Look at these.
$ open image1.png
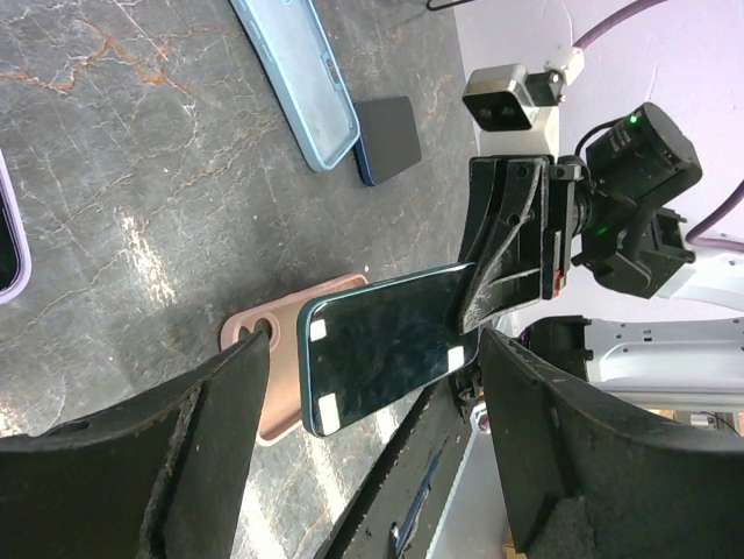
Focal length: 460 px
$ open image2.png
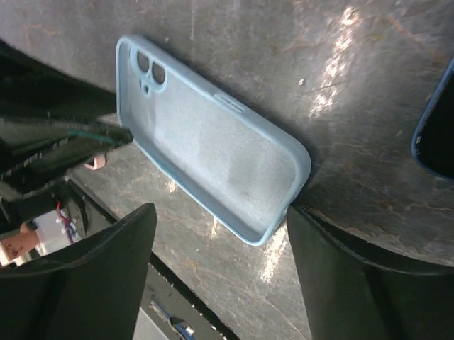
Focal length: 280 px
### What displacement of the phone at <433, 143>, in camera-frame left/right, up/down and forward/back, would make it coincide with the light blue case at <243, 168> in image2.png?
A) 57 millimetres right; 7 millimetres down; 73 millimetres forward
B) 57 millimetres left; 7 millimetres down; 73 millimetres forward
B

